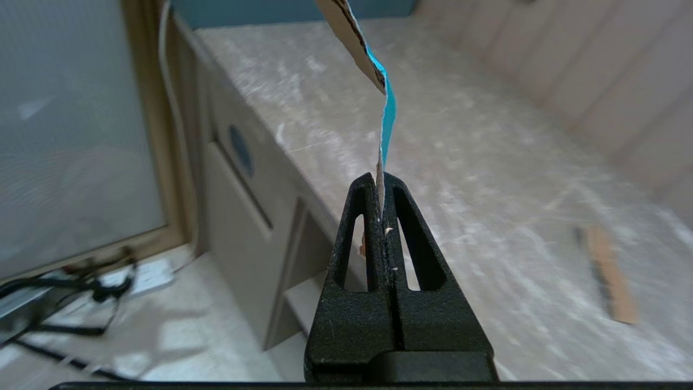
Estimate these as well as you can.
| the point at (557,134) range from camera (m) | 0.641 |
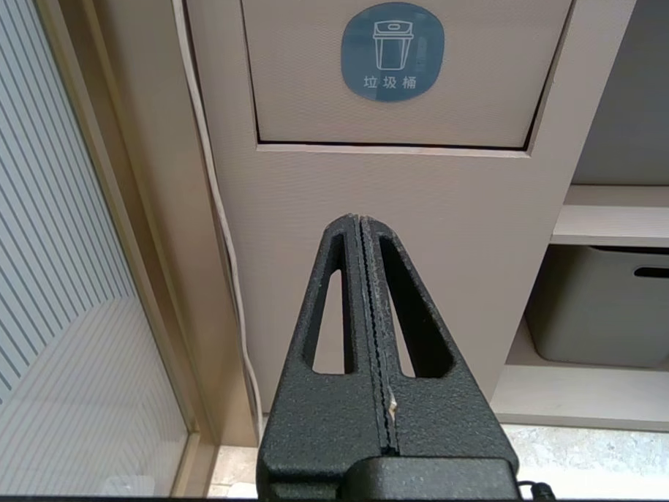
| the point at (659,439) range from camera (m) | 0.878 |
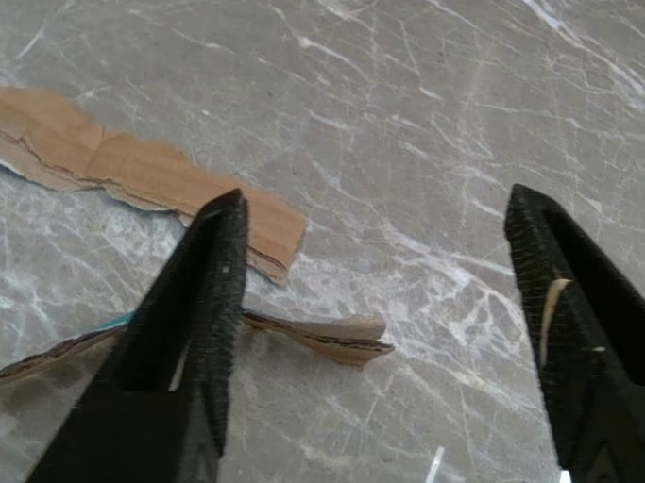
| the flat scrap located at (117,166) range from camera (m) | 0.227 |
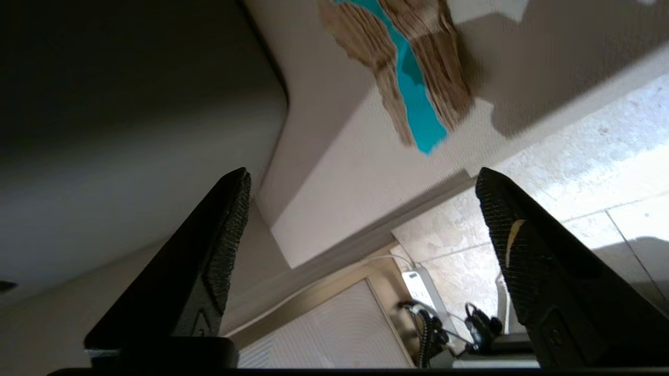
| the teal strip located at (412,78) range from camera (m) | 0.172 |
